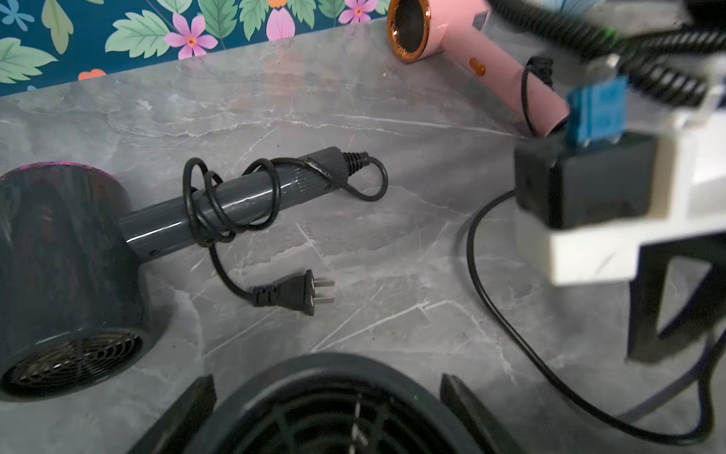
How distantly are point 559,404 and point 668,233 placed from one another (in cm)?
12.9

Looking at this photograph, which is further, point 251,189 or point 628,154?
point 251,189

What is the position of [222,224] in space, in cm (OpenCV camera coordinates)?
(-9.7, -0.2, 19.5)

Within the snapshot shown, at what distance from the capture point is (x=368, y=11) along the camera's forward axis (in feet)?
1.485

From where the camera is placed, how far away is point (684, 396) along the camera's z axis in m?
0.205

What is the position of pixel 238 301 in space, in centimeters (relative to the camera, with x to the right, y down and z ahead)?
(-8.8, 4.9, 20.2)

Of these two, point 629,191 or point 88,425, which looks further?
point 88,425

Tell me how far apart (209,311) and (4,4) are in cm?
38.1

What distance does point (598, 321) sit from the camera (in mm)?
225

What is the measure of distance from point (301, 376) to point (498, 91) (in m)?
0.343

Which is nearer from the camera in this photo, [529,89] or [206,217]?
[206,217]

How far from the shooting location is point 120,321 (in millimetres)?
140

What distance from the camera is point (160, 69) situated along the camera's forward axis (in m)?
0.344

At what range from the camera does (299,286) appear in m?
0.199

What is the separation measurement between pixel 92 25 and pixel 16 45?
0.080 metres

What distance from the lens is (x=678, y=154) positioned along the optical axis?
99 mm

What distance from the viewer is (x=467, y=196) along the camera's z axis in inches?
10.82
